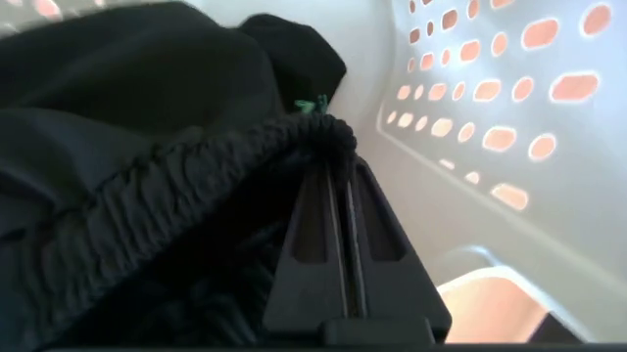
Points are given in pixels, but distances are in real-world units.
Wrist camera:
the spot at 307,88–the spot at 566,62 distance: 27.1cm
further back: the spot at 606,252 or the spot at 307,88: The spot at 307,88
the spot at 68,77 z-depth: 17.4cm
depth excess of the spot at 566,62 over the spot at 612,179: 4.3cm
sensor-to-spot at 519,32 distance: 23.6cm
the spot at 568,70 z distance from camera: 19.8cm
